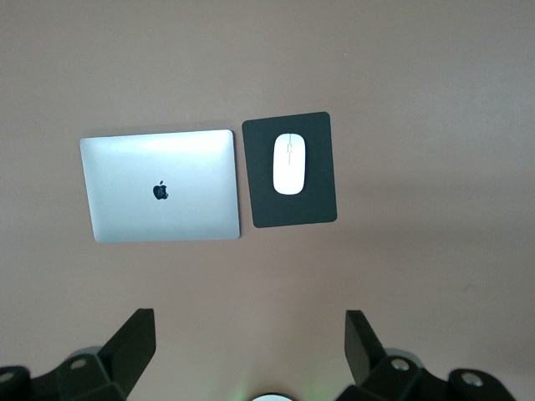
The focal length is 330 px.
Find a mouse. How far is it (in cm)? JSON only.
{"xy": [288, 150], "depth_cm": 59.1}
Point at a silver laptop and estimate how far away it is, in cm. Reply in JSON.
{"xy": [159, 187], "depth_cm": 63.3}
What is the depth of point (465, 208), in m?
0.61
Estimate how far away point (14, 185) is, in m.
0.66
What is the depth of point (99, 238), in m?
0.67
